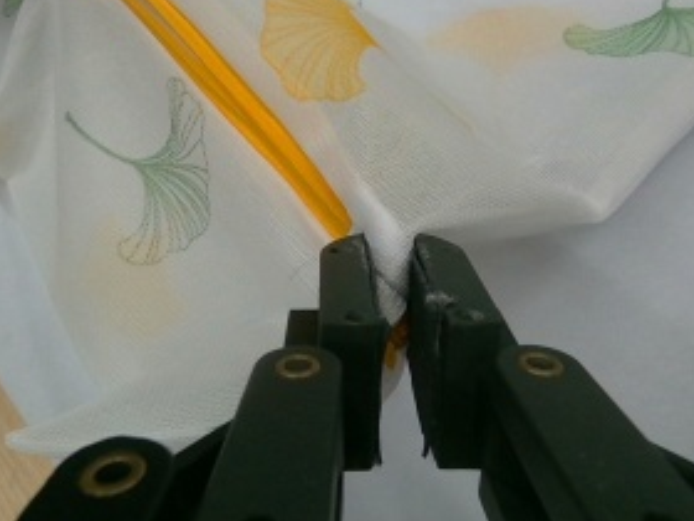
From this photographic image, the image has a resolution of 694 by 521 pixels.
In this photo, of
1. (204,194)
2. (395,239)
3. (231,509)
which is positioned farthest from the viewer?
(204,194)

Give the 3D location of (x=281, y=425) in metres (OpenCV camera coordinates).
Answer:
(-0.007, 0.019, 0.061)

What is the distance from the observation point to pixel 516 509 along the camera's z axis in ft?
0.217

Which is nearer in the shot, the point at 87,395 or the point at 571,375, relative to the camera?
the point at 571,375

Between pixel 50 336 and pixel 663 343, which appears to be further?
pixel 50 336

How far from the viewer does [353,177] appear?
12.4cm

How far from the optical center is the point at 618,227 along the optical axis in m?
0.156

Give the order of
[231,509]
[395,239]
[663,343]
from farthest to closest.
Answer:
[663,343] → [395,239] → [231,509]

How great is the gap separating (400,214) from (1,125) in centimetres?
18.4

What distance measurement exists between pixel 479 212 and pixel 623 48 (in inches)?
3.83

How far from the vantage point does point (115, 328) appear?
177 millimetres

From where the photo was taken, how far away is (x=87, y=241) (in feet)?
0.620

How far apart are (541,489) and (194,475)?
0.039 metres

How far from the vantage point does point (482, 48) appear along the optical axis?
0.190m

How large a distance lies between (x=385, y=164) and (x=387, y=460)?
0.264 ft

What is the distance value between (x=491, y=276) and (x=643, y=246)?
4.3 cm

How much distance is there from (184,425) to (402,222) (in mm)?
86

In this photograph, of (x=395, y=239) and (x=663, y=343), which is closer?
(x=395, y=239)

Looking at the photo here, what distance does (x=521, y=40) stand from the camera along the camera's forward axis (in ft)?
0.615

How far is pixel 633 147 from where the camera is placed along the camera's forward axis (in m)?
0.162

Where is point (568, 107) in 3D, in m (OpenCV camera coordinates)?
(0.072, -0.049, 0.173)

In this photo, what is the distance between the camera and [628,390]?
141mm

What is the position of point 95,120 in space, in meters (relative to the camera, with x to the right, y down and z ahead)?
(-0.086, -0.048, 0.185)
